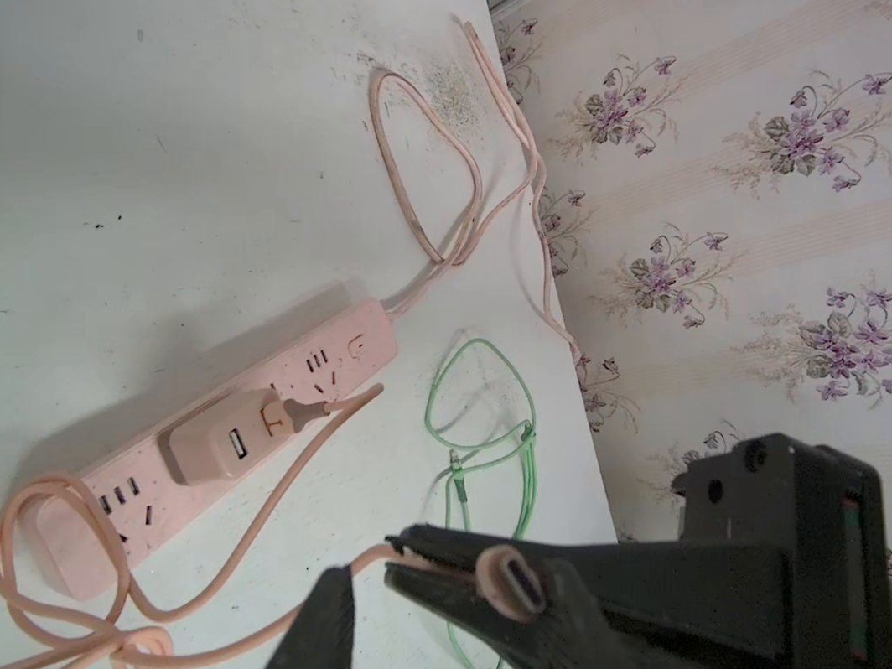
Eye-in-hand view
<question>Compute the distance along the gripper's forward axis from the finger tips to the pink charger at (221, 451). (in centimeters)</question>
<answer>12.0 cm.</answer>
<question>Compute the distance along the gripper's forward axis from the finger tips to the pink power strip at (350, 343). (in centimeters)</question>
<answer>25.0 cm.</answer>
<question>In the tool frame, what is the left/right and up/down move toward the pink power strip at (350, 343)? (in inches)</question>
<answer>Left by 2.5 in, then down by 4.7 in.</answer>
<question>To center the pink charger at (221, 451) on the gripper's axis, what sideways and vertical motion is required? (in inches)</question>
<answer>Left by 3.8 in, then down by 3.3 in.</answer>
